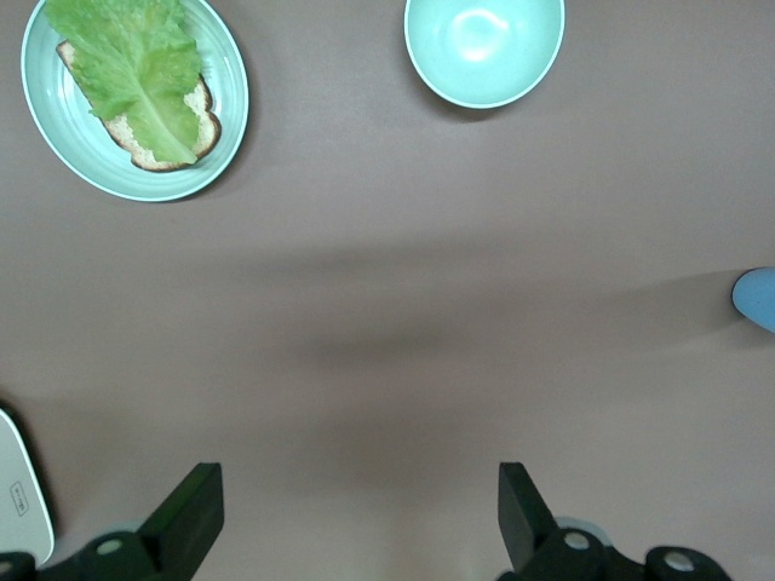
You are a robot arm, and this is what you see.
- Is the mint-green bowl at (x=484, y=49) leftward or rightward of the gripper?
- Right
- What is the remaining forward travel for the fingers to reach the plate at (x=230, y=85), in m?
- 0.295 metres
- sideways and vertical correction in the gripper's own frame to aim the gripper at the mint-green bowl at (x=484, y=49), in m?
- Right 0.097 metres; up 0.267 metres
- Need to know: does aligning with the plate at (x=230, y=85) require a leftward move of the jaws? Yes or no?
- Yes
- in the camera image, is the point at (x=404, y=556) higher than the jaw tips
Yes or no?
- No
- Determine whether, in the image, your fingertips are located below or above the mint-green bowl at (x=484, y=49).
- Below
